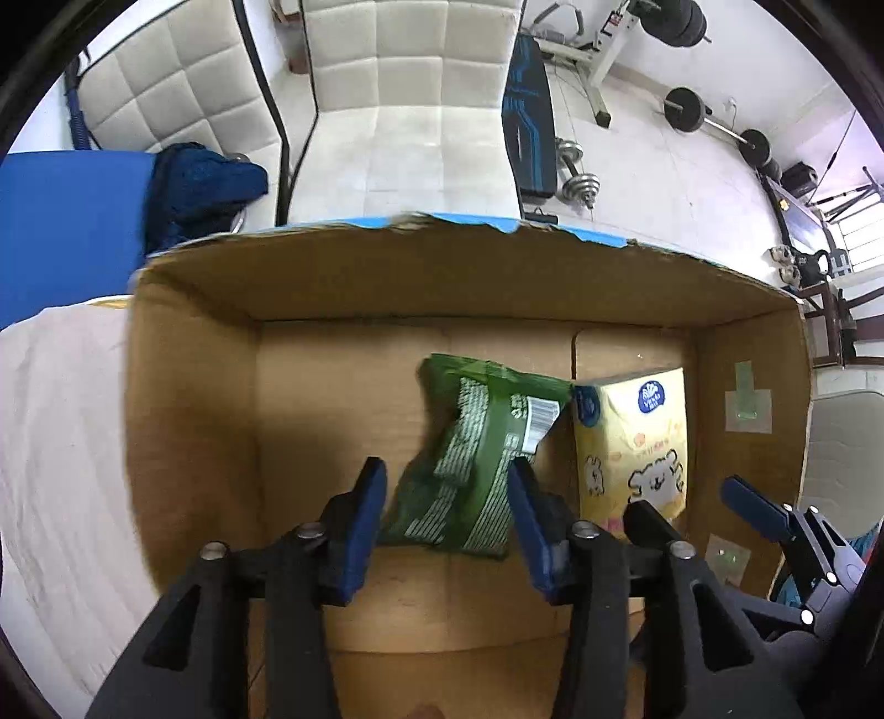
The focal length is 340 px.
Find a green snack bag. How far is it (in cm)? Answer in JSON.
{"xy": [475, 459], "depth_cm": 15.5}
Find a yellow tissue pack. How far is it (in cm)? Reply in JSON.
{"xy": [630, 437], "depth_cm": 15.6}
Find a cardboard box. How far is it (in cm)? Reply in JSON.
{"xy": [188, 387], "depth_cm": 11.9}
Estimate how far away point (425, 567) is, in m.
0.193
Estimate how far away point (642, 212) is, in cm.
104.9
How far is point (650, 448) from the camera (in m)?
0.156
